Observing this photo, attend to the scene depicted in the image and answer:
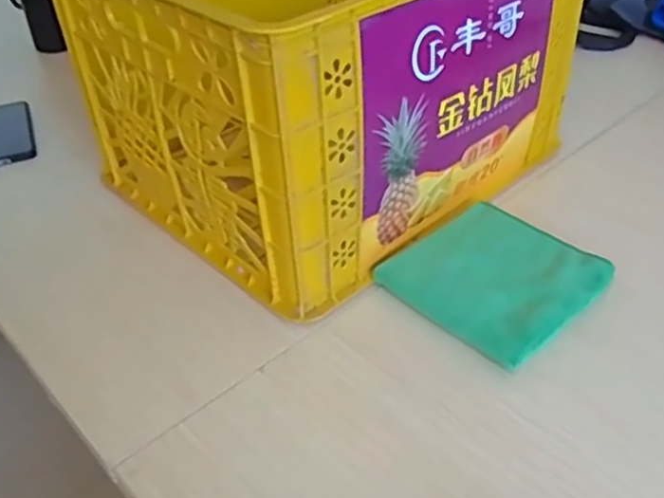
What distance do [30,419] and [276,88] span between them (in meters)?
1.888

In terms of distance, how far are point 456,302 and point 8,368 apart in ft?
5.774

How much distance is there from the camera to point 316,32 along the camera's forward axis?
484mm

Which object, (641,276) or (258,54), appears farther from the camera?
(641,276)

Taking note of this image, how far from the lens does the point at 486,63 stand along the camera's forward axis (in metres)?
0.654

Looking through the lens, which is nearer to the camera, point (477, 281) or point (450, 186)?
point (477, 281)

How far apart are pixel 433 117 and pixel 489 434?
0.287m

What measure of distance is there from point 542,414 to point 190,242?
40.2 cm

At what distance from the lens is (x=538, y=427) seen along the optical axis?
555 millimetres

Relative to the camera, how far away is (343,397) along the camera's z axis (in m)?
0.550

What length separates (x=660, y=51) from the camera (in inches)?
44.74

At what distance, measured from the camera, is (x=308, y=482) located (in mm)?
520

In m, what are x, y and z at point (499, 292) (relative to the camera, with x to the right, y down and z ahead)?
(0.153, 0.040, 0.616)

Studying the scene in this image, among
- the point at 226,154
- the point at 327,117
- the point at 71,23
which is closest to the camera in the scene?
the point at 327,117

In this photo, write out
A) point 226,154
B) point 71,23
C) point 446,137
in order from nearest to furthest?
point 226,154 < point 446,137 < point 71,23

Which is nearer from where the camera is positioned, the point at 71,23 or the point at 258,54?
the point at 258,54

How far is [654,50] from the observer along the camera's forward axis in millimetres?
1150

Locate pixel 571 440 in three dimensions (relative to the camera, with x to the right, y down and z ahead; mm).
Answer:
(194, 155, 548)

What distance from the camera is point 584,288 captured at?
0.620 metres

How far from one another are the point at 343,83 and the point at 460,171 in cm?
23.0

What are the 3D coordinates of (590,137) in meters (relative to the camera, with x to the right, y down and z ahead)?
(0.358, -0.154, 0.910)

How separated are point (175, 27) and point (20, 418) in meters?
1.832

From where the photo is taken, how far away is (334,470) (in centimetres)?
52.8
